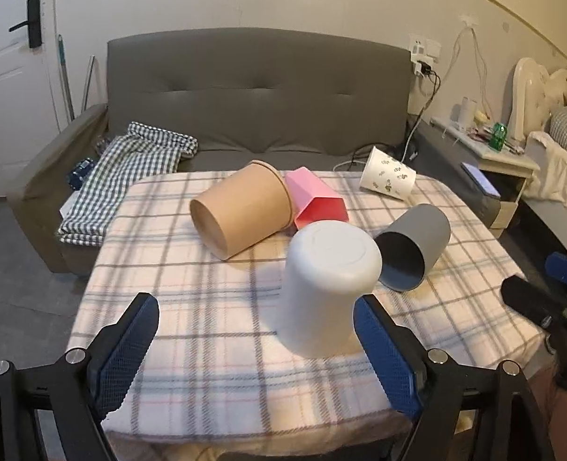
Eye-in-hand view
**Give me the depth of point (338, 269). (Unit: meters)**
approximately 0.178 meters

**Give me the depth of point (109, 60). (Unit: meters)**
approximately 0.766 meters

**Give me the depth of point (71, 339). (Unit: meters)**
approximately 0.202 meters

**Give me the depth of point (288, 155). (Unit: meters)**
approximately 0.998 meters

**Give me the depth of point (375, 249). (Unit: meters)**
approximately 0.197 meters

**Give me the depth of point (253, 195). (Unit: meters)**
approximately 0.287 meters

